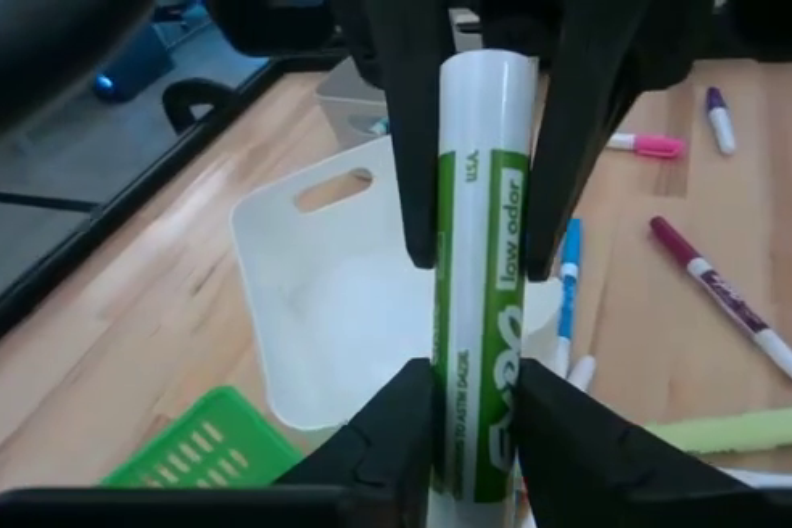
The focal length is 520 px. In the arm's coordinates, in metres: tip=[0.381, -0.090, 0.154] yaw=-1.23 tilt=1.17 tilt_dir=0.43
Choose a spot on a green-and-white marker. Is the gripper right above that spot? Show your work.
Green-and-white marker: at (477, 274)
Going straight down, the gripper lands at: (476, 386)
Error right in the image ~ 0.004 m
Error up in the image ~ 0.003 m
Image right, in the arm's axes = (cos(yaw), sin(yaw)) = (cos(-1.23), sin(-1.23)) = (0.334, -0.942)
Image up, in the arm's axes = (-sin(yaw), cos(yaw)) = (0.942, 0.334)
Move = error right * image right + error up * image up = 0.004 * (0.334, -0.942) + 0.003 * (0.942, 0.334) = (0.004, -0.003) m
New position = tip + move = (0.381, -0.090) + (0.004, -0.003) = (0.385, -0.093) m
Distance to move = sqrt(0.004**2 + (-0.003)**2) = 0.005 m
Lined up (within 0.02 m)? 0.005 < 0.02, so yes
